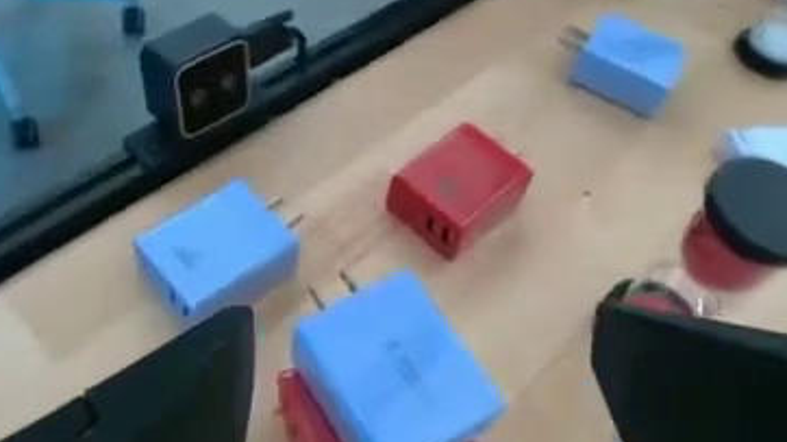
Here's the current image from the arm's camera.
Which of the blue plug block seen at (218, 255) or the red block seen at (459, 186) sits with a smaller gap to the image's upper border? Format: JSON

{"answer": "the red block"}

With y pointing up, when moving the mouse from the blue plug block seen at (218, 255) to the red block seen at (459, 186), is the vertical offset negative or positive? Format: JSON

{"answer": "positive"}

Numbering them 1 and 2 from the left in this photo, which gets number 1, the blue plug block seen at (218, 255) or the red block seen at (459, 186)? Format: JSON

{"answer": "the blue plug block"}

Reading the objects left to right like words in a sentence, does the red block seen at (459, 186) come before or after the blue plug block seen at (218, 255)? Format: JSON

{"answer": "after"}

